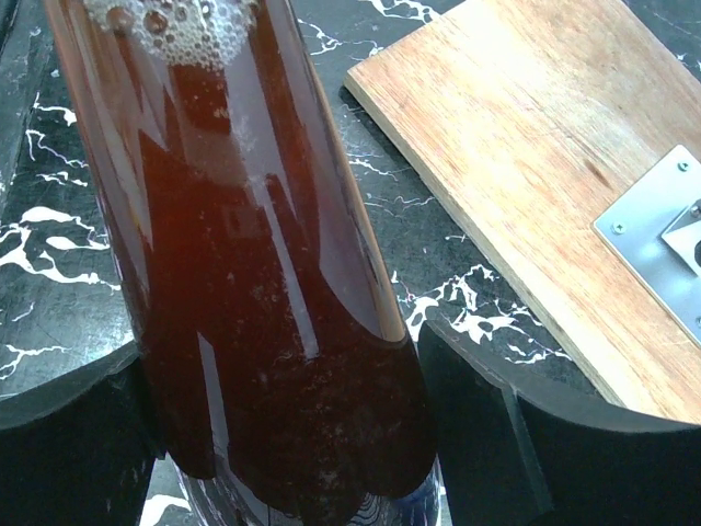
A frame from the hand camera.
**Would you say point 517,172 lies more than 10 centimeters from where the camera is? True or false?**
true

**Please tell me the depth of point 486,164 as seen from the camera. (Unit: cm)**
30.6 centimeters

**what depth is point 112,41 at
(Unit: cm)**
7.8 centimeters

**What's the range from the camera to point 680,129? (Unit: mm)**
350 millimeters

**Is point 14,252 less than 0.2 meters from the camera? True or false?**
false

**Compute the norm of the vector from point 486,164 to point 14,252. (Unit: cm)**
28.0 centimeters

